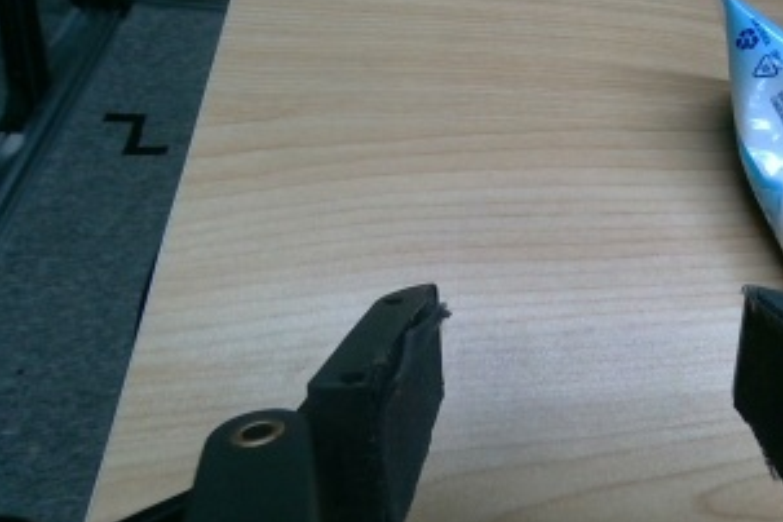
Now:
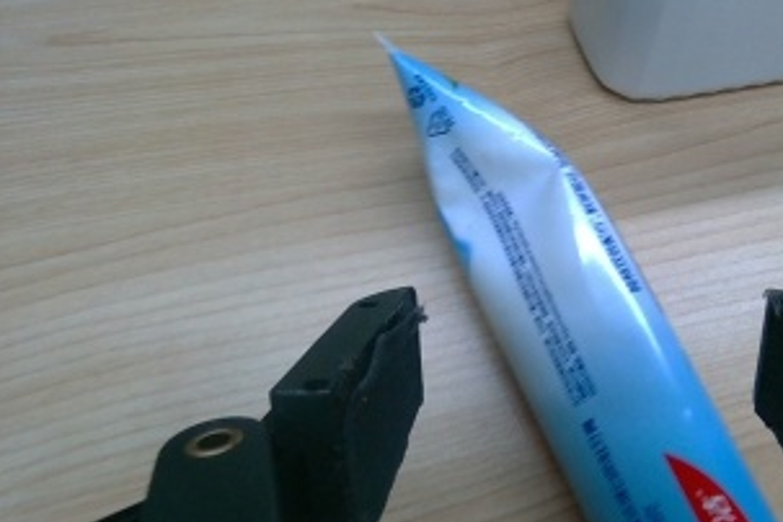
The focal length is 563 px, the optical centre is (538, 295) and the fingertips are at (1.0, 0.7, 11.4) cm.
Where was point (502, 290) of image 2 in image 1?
out of view
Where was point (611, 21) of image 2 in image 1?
out of view
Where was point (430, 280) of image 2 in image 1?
[709, 221]
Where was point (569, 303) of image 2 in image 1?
out of view
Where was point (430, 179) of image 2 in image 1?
[741, 120]
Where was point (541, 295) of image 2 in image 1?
out of view
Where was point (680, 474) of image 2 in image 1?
out of view
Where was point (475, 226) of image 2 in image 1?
out of view
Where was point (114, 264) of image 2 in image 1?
[410, 159]
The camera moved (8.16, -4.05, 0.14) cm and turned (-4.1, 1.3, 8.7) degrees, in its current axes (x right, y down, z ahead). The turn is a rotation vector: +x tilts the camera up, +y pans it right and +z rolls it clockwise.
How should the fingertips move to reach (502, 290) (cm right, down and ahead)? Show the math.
Match in image 1: out of view, so can't triangulate
Estimated depth ≈ 15.4 cm
Right of the camera = (x - centre x) * depth / focal length = (502 - 538) * 15.4 / 563 = -1.0 cm
Down from the camera = (y - centre y) * depth / focal length = (290 - 295) * 15.4 / 563 = -0.1 cm
Offset = (right, down, depth) - fingertips = (-1.0, -0.1, 15.4) - (1.0, 0.7, 11.4) = (-2.0, -0.8, 4.0) cm
Between the fingers? no
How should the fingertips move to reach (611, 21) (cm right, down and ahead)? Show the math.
Match in image 1: out of view, so can't triangulate
Estimated depth ≈ 19.9 cm
Right of the camera = (x - centre x) * depth / focal length = (611 - 538) * 19.9 / 563 = 2.6 cm
Down from the camera = (y - centre y) * depth / focal length = (21 - 295) * 19.9 / 563 = -9.7 cm
Offset = (right, down, depth) - fingertips = (2.6, -9.7, 19.9) - (1.0, 0.7, 11.4) = (1.6, -10.4, 8.5) cm
Between the fingers? no
